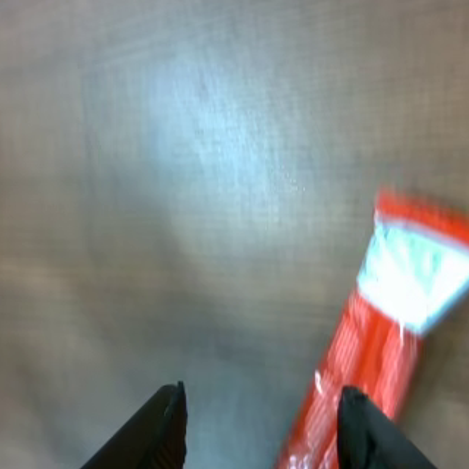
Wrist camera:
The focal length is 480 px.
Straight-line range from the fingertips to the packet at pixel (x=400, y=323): 6.2 centimetres.
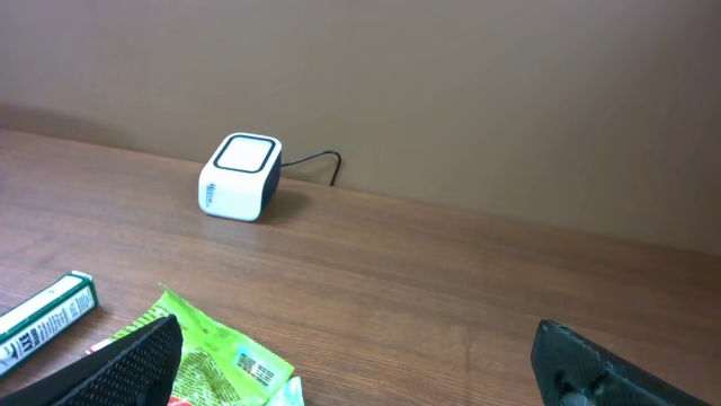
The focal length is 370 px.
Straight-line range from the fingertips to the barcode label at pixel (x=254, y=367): 20.4 centimetres.
